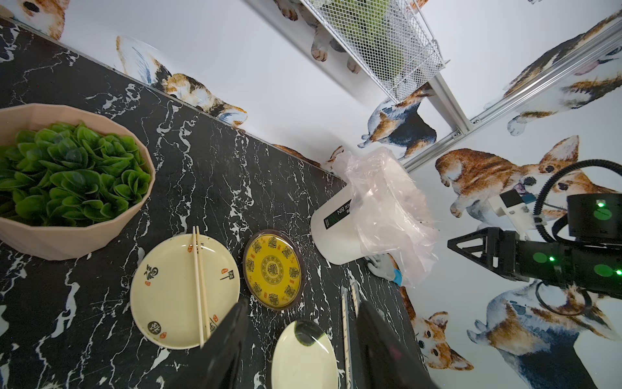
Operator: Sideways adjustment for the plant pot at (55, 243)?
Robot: Left 23.5 centimeters.
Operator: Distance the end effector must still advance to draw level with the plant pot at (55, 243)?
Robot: 9.9 centimeters.
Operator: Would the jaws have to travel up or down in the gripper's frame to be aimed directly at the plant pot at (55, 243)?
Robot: Down.
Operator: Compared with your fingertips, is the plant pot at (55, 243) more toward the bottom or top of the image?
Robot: Top.
